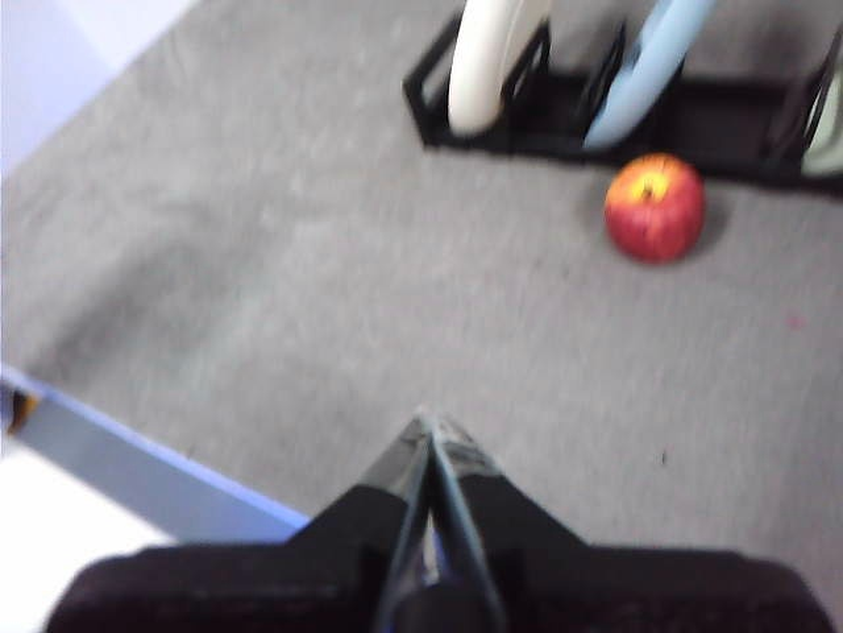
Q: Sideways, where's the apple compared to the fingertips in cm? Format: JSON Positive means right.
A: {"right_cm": 15.6}
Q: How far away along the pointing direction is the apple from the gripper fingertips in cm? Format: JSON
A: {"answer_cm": 30.0}
